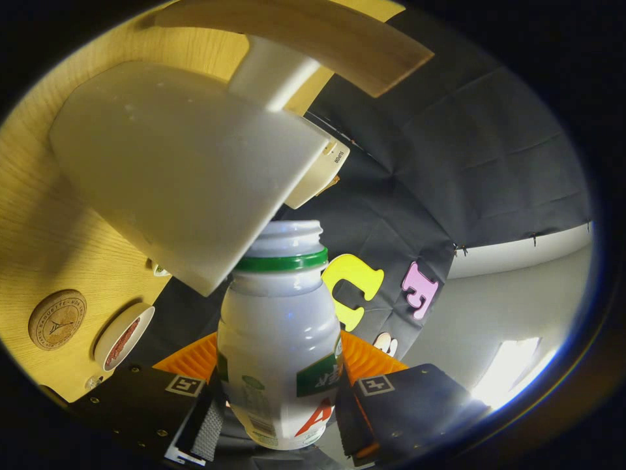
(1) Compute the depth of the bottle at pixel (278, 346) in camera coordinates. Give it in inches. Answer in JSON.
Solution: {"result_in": 2.7}
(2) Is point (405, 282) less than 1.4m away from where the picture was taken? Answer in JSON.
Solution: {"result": true}
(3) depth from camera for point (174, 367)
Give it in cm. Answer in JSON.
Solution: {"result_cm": 6.6}
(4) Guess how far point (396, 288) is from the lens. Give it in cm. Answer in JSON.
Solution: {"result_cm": 89.1}
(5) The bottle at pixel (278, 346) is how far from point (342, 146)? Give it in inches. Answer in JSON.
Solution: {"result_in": 15.8}
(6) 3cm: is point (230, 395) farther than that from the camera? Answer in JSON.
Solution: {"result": true}
